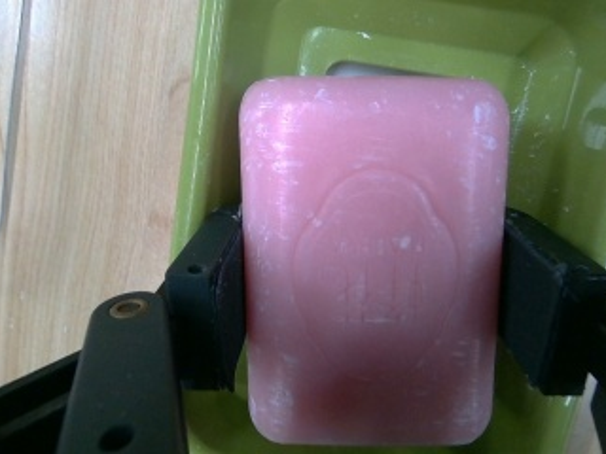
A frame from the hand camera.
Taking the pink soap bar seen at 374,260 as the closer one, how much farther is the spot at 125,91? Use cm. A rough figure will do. Approximately 5 cm.
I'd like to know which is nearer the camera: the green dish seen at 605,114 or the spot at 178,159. The green dish seen at 605,114.
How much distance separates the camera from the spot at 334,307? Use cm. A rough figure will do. Approximately 8 cm.
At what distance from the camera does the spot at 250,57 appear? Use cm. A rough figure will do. Approximately 10 cm.
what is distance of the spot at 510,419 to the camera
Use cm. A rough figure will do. Approximately 9 cm.
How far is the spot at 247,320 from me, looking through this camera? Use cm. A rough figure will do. Approximately 9 cm.
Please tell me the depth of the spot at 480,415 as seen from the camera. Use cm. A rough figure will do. Approximately 8 cm.
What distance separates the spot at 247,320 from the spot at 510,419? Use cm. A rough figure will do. Approximately 6 cm.
